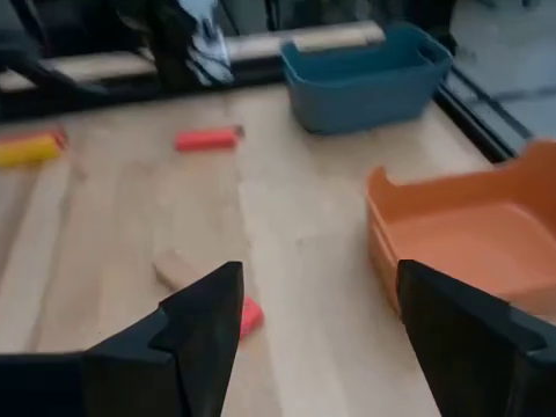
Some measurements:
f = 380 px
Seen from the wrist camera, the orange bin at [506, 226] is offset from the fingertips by 205 millimeters right.
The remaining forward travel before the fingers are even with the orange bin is 245 millimeters.
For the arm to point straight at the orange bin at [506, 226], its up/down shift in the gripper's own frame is 89 millimeters down.
